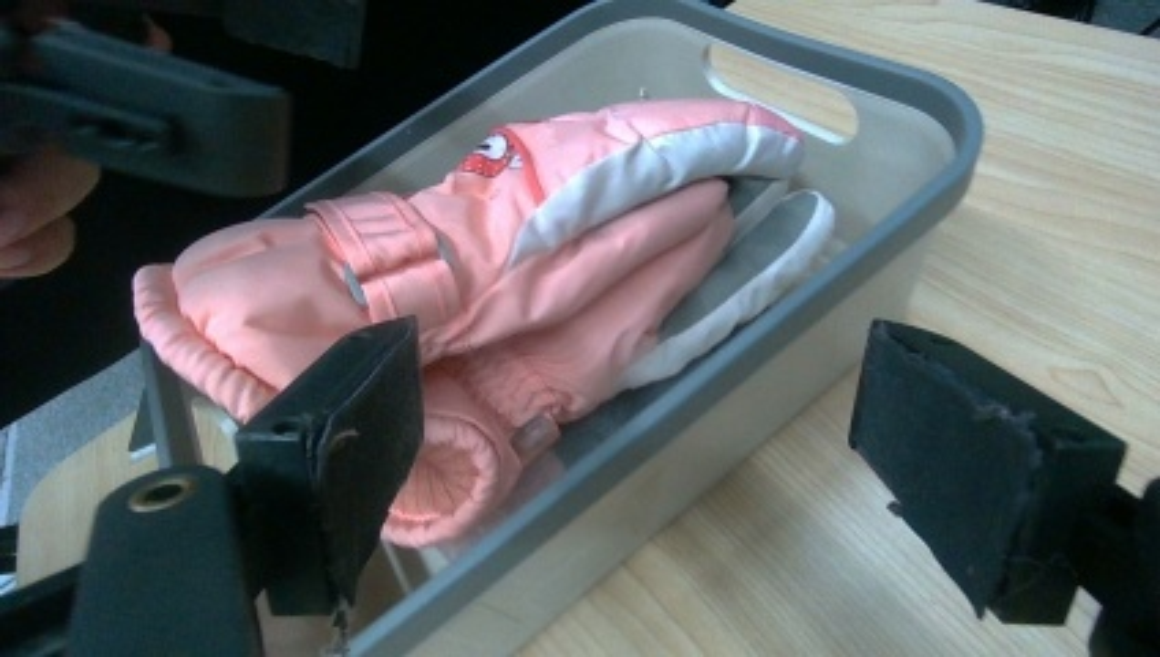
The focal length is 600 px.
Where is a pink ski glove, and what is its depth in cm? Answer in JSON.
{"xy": [488, 253], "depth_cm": 15.6}
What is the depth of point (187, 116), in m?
0.112
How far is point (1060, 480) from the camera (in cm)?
6.1
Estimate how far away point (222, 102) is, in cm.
11.1
